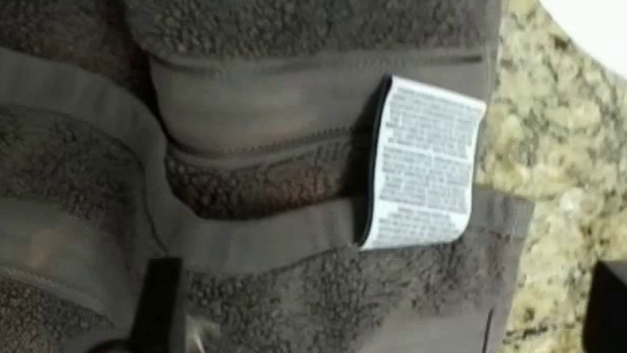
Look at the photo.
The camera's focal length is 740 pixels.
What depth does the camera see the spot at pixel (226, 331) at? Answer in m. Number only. 0.252
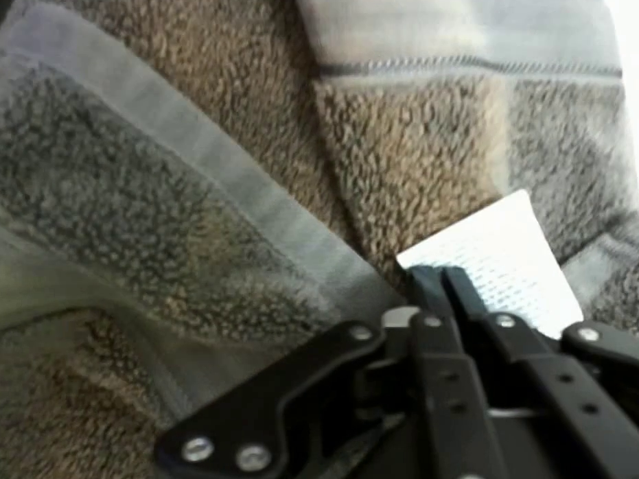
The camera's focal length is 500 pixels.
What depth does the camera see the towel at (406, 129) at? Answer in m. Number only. 0.168
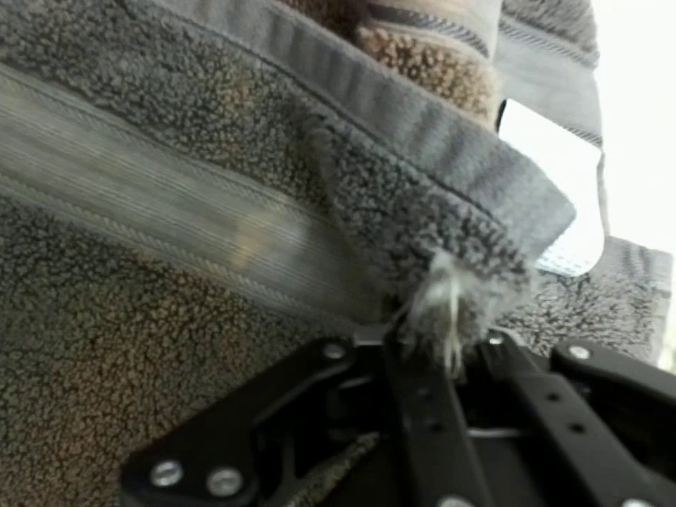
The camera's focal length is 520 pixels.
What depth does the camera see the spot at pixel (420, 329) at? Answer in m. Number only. 0.121
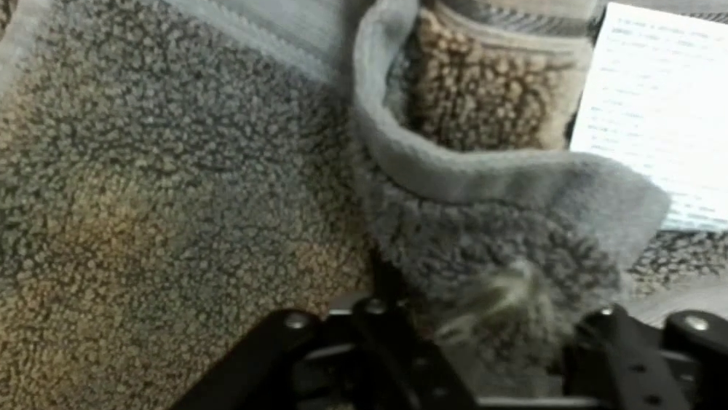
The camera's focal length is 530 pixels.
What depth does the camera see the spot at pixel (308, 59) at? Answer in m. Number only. 0.165
